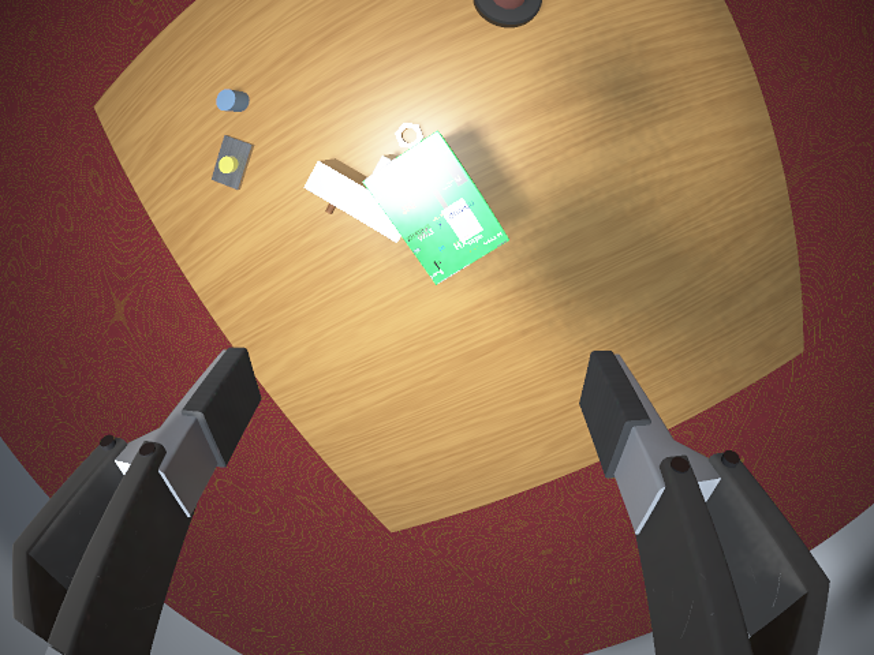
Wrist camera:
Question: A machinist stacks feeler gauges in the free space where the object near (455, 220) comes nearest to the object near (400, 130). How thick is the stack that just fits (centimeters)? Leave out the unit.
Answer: 0.9

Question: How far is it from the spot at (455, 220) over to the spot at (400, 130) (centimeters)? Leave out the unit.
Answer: 25.1

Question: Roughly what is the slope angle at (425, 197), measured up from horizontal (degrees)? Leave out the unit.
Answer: 0

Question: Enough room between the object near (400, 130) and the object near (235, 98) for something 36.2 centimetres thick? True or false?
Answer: False

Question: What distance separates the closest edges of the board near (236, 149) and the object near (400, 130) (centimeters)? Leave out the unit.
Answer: 20.7

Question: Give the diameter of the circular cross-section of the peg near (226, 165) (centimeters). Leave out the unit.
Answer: 2.5

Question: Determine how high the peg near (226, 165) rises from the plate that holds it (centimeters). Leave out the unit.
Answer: 1.4

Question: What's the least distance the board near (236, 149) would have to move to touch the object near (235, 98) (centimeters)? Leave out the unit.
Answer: 3.7

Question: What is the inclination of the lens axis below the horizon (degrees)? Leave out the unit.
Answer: 65

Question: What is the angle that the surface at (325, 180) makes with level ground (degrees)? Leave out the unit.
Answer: 0

